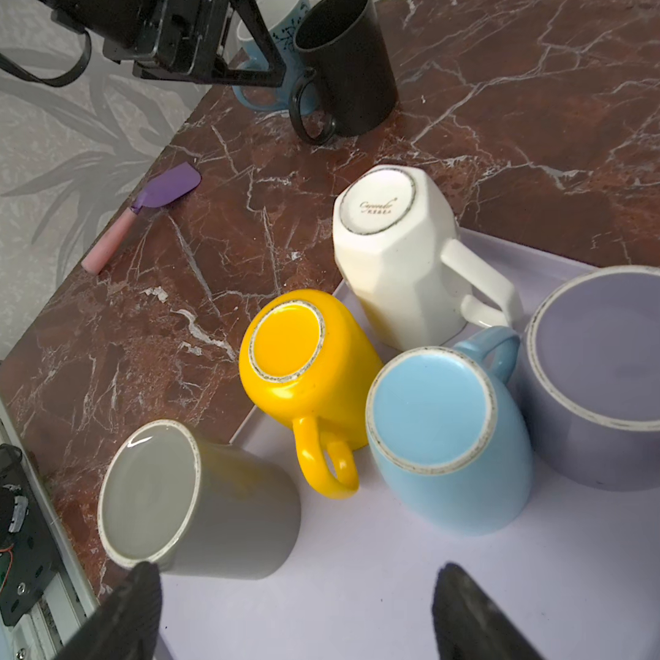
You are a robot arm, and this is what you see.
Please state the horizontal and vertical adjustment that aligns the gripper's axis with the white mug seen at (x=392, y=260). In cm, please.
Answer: 6.1 cm right, 2.1 cm up
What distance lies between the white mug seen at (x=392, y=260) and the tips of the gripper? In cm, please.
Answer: 18.1 cm
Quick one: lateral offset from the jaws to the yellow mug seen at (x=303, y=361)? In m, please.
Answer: 0.010 m right
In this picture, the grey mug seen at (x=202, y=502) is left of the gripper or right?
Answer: left
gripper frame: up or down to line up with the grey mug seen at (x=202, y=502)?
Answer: down
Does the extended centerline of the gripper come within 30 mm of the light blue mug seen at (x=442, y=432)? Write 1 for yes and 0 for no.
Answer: 0
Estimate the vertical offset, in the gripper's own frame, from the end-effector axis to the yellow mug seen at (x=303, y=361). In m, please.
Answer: 0.028 m down
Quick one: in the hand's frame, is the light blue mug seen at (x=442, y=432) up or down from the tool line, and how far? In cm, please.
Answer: 2.6 cm down
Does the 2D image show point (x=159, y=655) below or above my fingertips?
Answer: below
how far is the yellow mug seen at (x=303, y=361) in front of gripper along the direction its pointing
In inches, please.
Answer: 5.8 in
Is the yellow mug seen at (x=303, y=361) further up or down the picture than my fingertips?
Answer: up
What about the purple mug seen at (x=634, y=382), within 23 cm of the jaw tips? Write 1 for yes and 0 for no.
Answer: 1
